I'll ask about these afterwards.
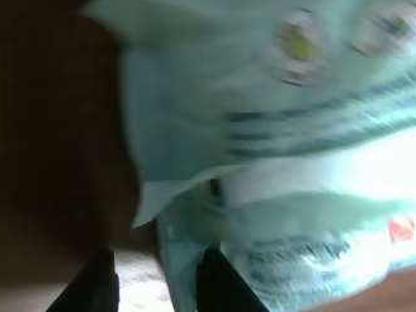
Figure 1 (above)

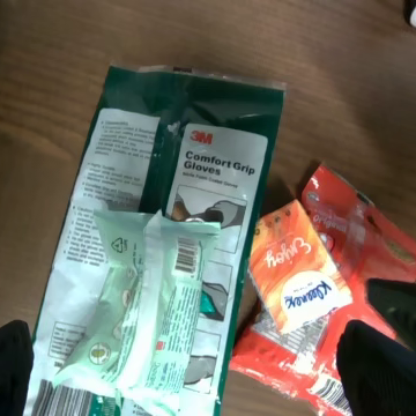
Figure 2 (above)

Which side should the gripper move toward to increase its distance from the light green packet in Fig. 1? left
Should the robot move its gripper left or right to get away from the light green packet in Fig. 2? right
